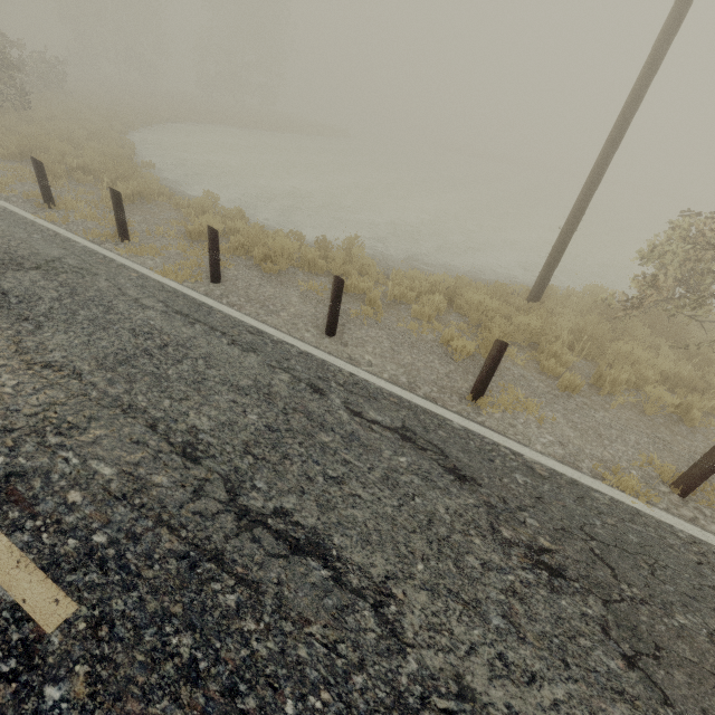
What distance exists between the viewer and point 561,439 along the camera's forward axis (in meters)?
4.86

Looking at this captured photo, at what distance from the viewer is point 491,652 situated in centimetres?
248

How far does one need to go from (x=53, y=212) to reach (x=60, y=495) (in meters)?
8.17

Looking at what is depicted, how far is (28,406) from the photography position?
345cm

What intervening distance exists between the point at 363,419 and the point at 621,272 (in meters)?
15.1

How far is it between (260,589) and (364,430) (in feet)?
6.16

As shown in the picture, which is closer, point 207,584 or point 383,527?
point 207,584

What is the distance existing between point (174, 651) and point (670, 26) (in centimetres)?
1020

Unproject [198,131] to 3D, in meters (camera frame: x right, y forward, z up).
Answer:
(-11.29, 25.36, 16.05)

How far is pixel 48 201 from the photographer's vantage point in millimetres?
8164

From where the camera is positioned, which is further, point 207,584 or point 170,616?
point 207,584

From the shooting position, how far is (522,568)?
304cm

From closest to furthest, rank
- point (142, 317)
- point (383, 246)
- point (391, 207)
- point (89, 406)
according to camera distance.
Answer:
point (89, 406)
point (142, 317)
point (383, 246)
point (391, 207)

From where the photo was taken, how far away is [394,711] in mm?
2146

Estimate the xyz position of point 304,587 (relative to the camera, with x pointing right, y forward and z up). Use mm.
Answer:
(-386, 2604, -1672)

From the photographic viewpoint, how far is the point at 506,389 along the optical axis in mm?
5598

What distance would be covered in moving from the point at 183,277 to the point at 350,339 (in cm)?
328

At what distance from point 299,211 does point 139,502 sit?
39.3ft

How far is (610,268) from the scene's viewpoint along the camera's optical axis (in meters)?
14.4

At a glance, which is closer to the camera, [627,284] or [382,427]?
[382,427]

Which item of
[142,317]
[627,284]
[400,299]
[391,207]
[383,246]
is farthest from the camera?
[391,207]

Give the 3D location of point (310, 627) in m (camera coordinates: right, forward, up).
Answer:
(-0.32, 2.41, -1.82)

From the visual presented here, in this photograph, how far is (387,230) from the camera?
13.0 m
